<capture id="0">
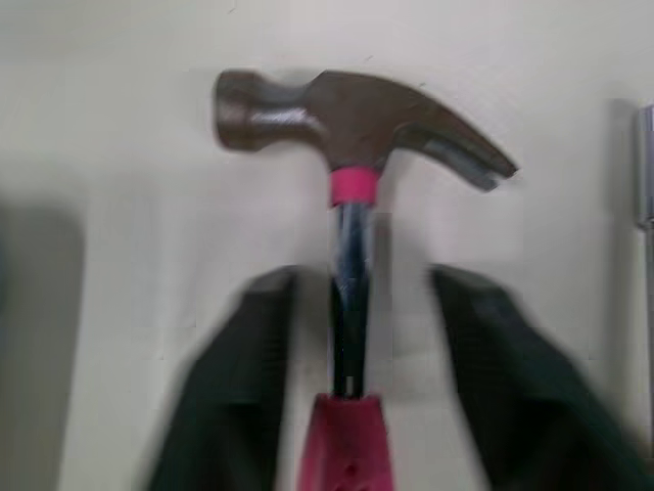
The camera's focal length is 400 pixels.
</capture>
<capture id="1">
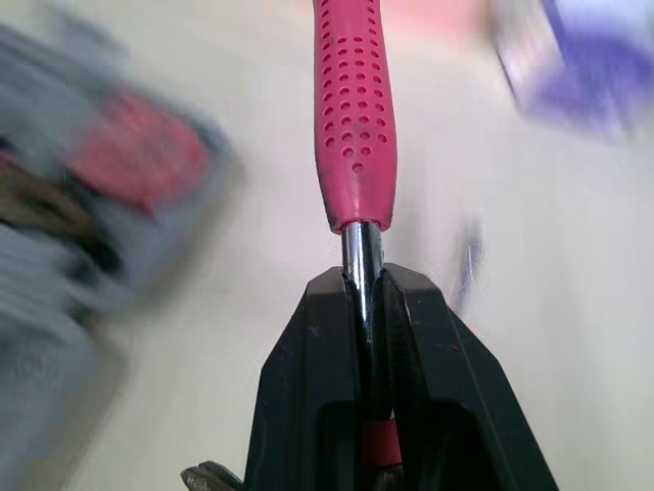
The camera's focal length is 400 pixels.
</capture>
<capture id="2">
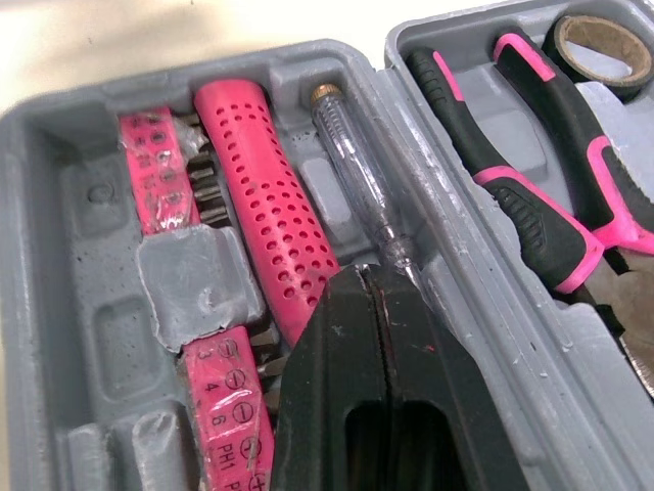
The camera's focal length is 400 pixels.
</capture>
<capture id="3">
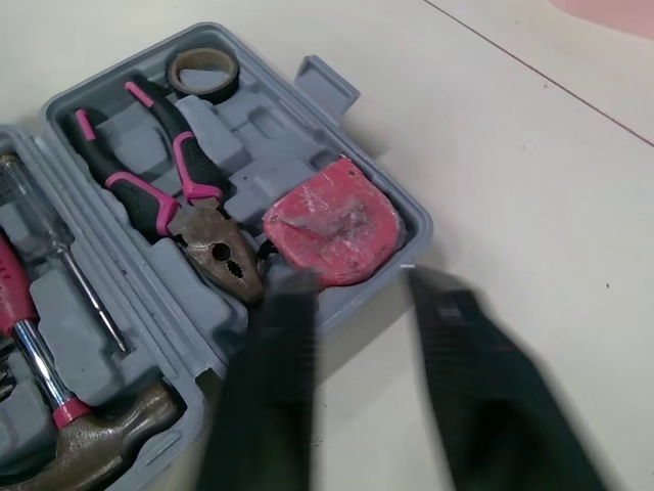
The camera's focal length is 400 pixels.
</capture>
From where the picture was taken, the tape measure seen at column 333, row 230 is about 187 mm away.
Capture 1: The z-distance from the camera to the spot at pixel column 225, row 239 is 210 mm.
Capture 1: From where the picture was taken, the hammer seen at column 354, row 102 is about 109 mm away.
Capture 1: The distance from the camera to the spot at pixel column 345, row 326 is 67 mm.
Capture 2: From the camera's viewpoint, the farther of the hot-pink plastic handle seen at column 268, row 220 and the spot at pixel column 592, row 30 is the spot at pixel column 592, row 30.
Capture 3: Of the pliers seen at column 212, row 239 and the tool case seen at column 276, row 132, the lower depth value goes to the pliers.
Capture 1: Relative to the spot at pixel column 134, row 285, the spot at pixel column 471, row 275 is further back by 78 mm.
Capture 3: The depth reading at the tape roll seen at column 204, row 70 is 245 mm.
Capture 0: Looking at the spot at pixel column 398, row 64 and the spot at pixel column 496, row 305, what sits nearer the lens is the spot at pixel column 496, row 305.
